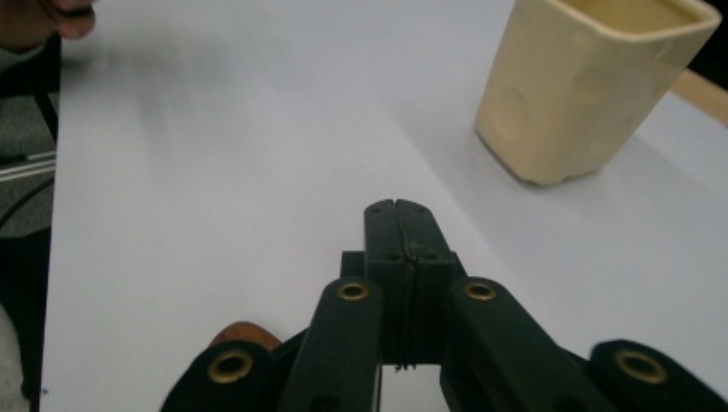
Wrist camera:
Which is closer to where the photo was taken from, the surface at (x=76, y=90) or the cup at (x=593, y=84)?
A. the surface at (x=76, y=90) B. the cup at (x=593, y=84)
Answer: B
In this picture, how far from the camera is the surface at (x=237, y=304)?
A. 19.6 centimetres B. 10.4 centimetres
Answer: A
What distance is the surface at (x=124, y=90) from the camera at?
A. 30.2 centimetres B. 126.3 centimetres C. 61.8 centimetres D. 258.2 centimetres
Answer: A
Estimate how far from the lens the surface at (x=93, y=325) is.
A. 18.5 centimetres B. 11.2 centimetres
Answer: A
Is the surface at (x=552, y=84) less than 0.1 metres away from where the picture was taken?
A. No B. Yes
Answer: A
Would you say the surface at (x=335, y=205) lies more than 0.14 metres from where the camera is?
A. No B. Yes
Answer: B
